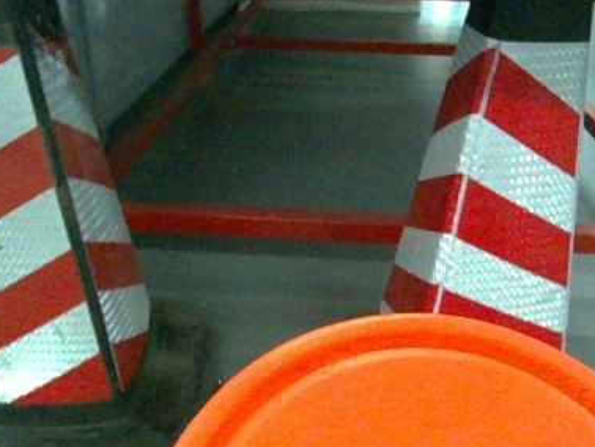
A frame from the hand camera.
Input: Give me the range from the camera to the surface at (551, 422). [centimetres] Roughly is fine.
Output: 7
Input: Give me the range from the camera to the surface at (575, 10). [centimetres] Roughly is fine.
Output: 61
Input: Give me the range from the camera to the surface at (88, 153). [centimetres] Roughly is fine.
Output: 71
